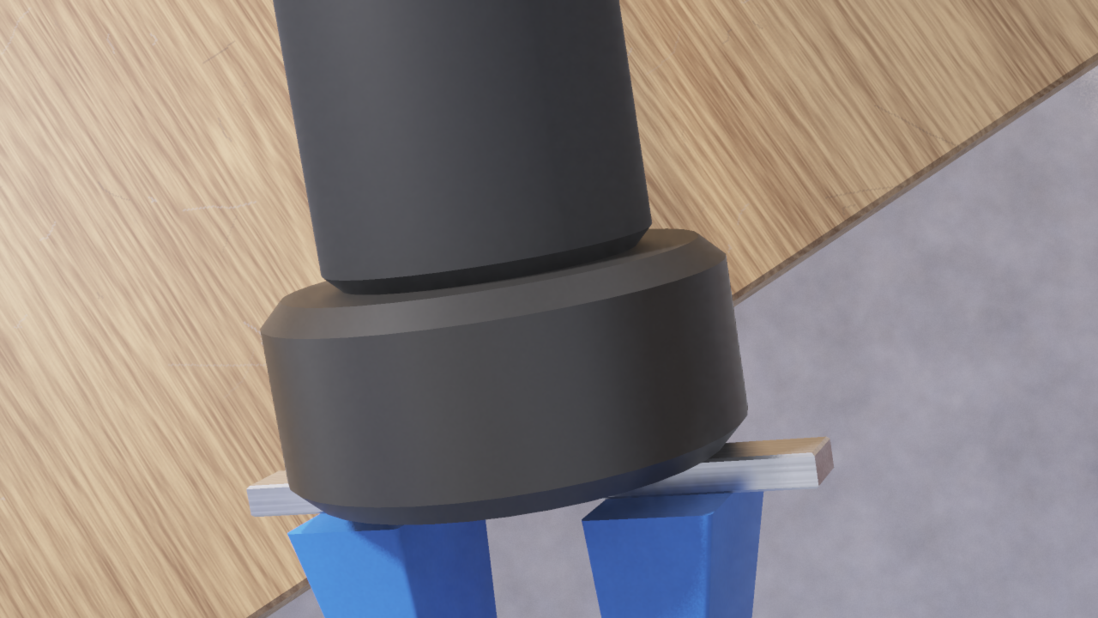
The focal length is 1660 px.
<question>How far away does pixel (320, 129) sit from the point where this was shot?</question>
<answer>268 mm, roughly.</answer>
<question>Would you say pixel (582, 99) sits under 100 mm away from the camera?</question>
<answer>no</answer>
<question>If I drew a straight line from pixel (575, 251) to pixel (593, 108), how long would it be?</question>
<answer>Estimated: 23 mm.</answer>
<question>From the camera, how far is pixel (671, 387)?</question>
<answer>261 mm from the camera.</answer>
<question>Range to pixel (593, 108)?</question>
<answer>Pixel (593, 108) sits about 266 mm away.</answer>
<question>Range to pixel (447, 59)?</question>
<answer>Pixel (447, 59) sits about 256 mm away.</answer>
